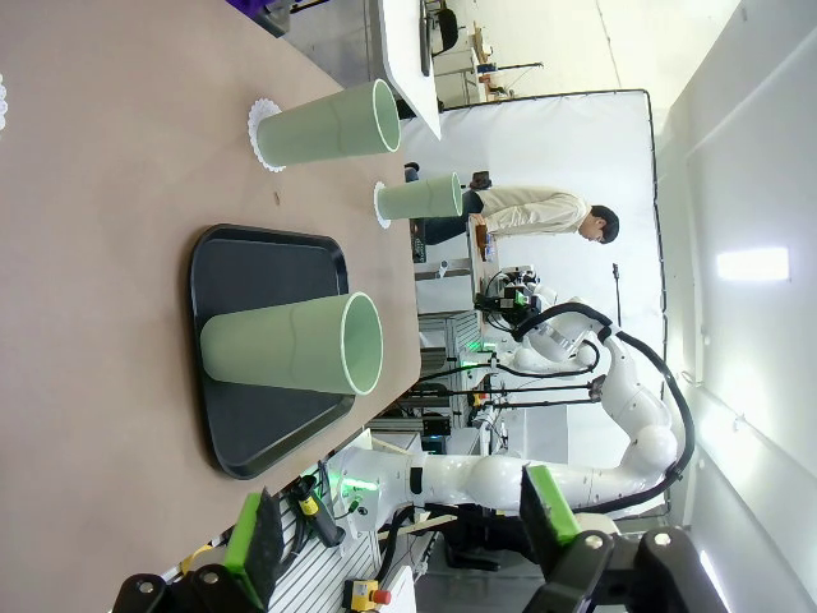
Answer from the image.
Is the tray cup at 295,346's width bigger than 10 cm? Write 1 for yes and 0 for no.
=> 0
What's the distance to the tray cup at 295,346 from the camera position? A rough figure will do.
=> Roughly 36 cm.
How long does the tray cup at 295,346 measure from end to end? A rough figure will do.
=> Somewhere around 17 cm.
